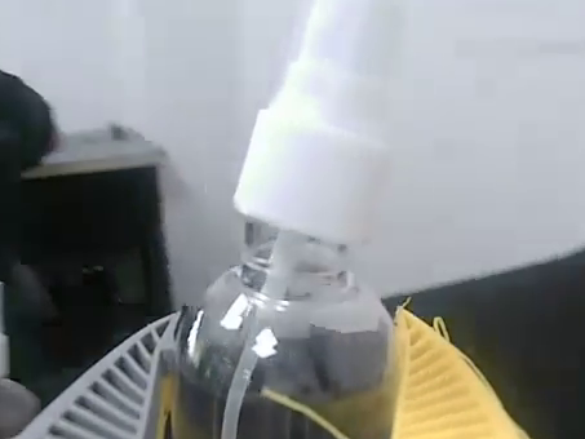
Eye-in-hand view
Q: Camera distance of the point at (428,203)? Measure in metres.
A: It's about 0.96 m away.
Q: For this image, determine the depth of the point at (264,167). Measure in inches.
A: About 4 in from the camera.
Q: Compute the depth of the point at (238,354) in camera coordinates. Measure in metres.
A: Estimated at 0.10 m.
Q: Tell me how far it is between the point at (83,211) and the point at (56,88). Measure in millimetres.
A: I'd say 364 mm.
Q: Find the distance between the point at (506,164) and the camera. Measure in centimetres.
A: 81 cm, roughly.
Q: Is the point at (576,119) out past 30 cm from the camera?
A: Yes
